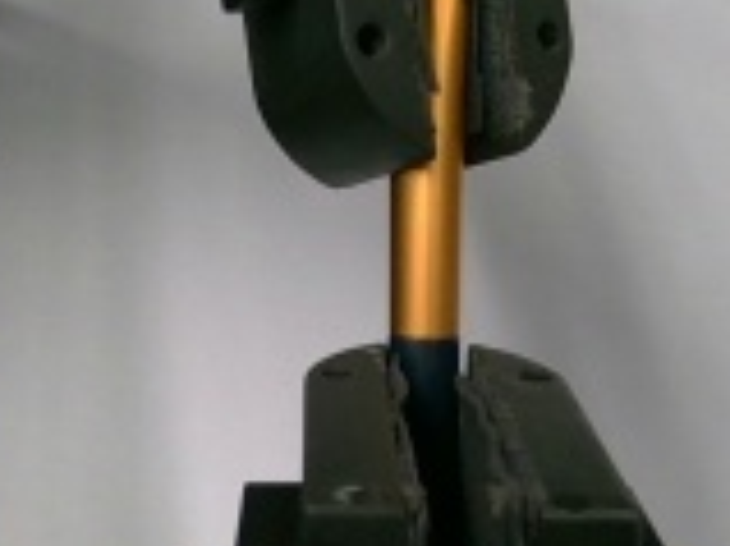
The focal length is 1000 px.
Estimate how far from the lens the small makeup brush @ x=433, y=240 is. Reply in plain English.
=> Maybe 3.6 inches.
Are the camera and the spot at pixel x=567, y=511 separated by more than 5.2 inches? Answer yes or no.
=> no
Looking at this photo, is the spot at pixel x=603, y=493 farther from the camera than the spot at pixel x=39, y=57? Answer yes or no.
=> no
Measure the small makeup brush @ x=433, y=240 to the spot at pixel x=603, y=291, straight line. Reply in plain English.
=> ~6.8 inches
